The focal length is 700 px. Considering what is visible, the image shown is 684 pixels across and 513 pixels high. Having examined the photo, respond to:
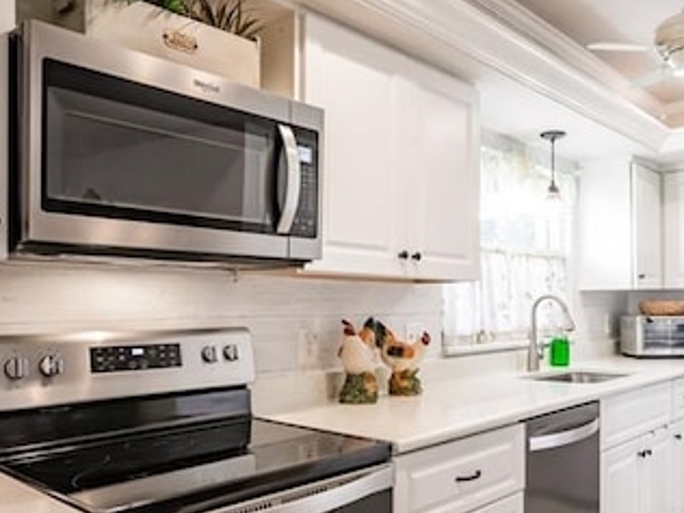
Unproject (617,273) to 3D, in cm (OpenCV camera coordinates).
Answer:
(162, 11, 404)

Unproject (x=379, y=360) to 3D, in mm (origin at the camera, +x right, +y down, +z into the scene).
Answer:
(142, 386, 2552)

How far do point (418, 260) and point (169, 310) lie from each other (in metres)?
0.85

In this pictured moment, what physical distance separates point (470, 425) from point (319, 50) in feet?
3.81

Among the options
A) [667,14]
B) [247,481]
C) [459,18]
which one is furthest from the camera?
[667,14]

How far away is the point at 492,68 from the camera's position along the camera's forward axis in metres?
2.56

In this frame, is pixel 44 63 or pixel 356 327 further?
pixel 356 327

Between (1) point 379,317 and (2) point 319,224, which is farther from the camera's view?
(1) point 379,317

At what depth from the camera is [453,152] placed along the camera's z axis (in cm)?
258

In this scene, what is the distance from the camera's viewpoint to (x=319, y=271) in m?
2.10

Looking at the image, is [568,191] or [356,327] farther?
[568,191]

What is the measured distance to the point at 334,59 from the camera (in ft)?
7.02

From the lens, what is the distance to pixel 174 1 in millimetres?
1752

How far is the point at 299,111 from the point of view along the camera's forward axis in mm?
1909

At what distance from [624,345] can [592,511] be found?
1999 millimetres

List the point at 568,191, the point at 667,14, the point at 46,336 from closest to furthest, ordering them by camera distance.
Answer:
the point at 46,336, the point at 667,14, the point at 568,191

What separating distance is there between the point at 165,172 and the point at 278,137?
0.33 m

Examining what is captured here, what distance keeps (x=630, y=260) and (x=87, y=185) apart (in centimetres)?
333

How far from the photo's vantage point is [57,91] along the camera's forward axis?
1479mm

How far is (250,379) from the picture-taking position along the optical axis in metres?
2.05

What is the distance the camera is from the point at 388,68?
7.59ft

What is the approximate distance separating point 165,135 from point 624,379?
2.20 m

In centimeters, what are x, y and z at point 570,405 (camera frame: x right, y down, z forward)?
(81, 53, 240)
